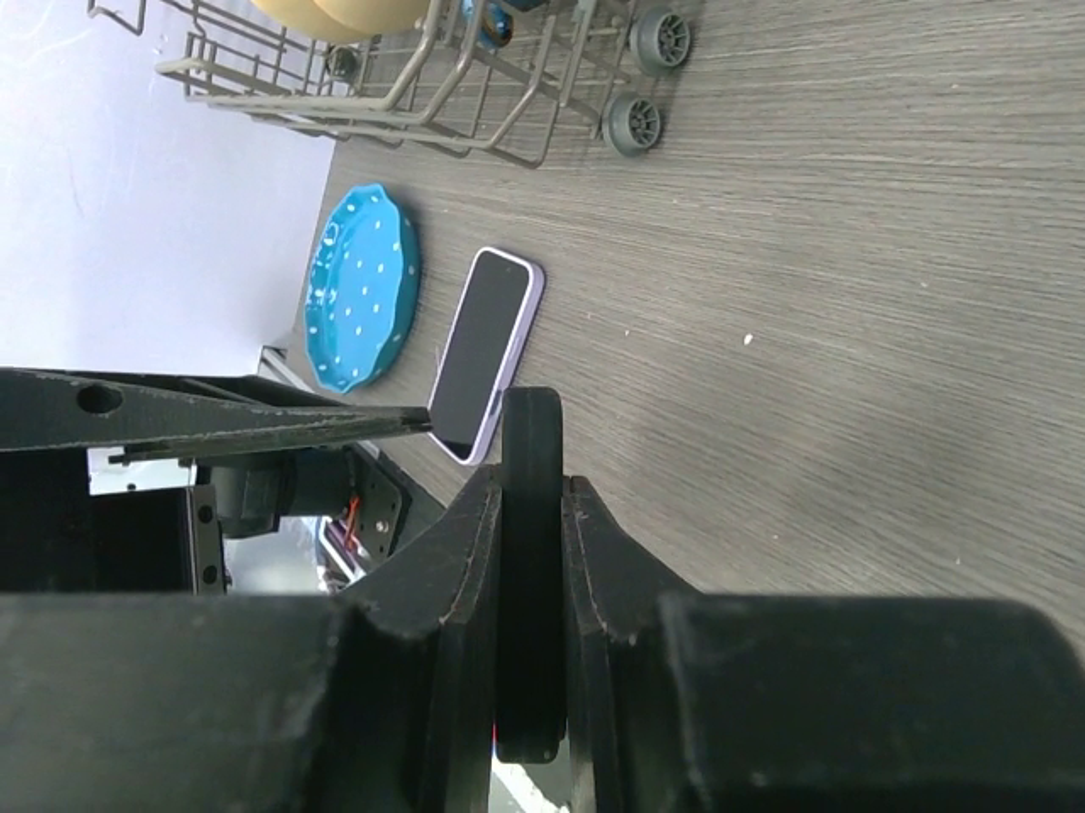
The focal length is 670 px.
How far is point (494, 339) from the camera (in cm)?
46.1
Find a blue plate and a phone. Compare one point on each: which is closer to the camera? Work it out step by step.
Blue plate: at (367, 263), depth: about 62.3 cm
Phone: at (502, 292), depth: about 46.0 cm
Compare the depths: 46.0 < 62.3
Closer: phone
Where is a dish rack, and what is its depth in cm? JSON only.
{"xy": [446, 88], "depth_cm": 30.1}
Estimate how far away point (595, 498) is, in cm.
11.9
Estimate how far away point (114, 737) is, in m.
0.03
